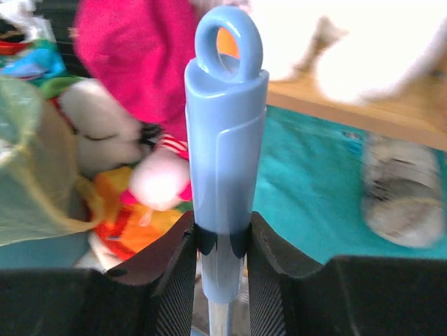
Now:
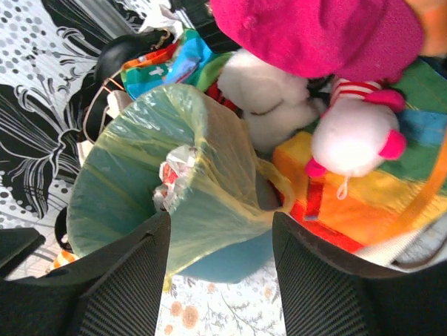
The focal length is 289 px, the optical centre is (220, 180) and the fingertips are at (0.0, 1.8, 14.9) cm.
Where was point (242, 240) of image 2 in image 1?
[40, 238]
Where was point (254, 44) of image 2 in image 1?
[103, 79]
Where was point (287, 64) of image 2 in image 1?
[126, 104]
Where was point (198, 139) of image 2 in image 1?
[25, 131]
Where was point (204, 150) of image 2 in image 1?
[29, 141]
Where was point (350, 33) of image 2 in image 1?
[174, 99]
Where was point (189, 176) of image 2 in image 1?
[4, 160]
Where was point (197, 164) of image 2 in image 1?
[18, 151]
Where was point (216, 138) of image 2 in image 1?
[45, 137]
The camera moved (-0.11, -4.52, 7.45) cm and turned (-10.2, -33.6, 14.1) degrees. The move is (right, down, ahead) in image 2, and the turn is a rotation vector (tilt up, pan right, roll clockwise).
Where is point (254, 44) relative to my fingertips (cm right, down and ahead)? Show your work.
In image 1: (103, 79)
Lens distortion: small
Without the rotation = (103, 79) rotated by (10.2, 33.6, -14.1) degrees = (249, 39)
Disparity in x = 249 − 254 = -5 px, too small to triangulate
Estimated depth ≈ 30.7 cm
Right of the camera = (x − centre x) × depth / focal length = (254 − 220) × 30.7 / 289 = 3.6 cm
Down from the camera = (y − centre y) × depth / focal length = (44 − 180) × 30.7 / 289 = -14.4 cm
From the fingertips = (right, down, depth) − fingertips = (3.6, -14.4, 30.7) − (0.0, 1.8, 14.9) = (3.6, -16.2, 15.8) cm
If I closed now, would that point be between the fingertips? no
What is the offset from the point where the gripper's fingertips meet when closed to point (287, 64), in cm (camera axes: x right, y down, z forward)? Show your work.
In image 1: (126, 104)
Lens distortion: small, but there's too little parallax to triangulate reliably
Estimated depth ≈ 33.3 cm
Right of the camera ≈ 7.8 cm
Down from the camera ≈ -13.5 cm
From the fingertips = (right, down, depth) − fingertips = (7.8, -13.5, 33.3) − (0.0, 1.8, 14.9) = (7.8, -15.3, 18.4) cm
If I closed now, would that point be between the fingertips? no
